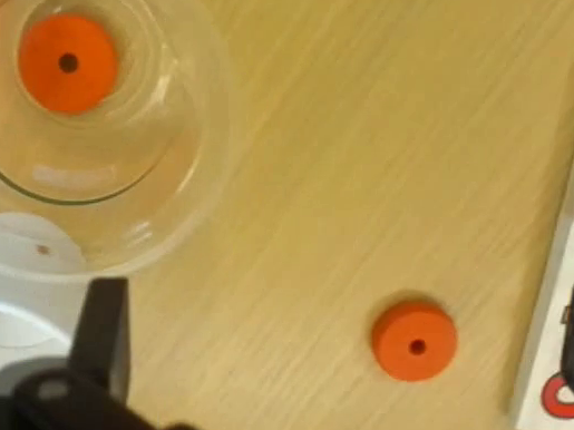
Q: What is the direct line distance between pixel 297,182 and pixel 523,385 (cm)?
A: 14.5 cm.
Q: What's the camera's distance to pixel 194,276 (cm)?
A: 35.2 cm.
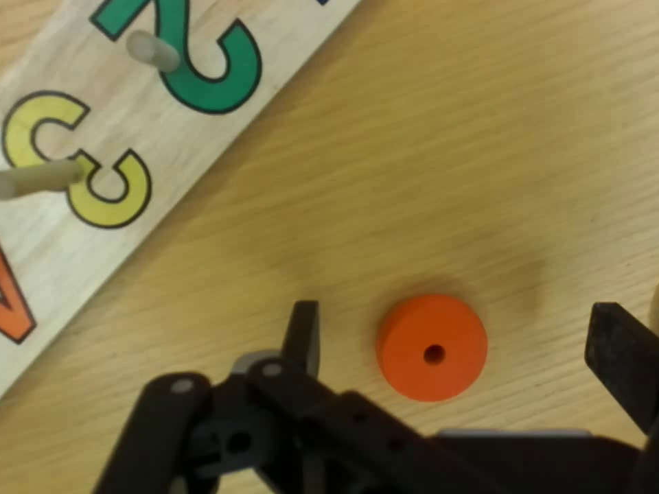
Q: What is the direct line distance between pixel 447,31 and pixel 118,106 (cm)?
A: 9.6 cm.
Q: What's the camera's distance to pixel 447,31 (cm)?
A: 14.8 cm.
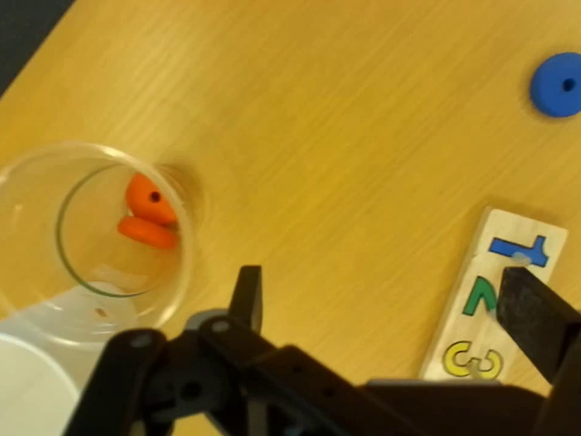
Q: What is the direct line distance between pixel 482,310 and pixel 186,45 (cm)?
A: 25.8 cm.
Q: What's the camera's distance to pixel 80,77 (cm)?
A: 28.8 cm.
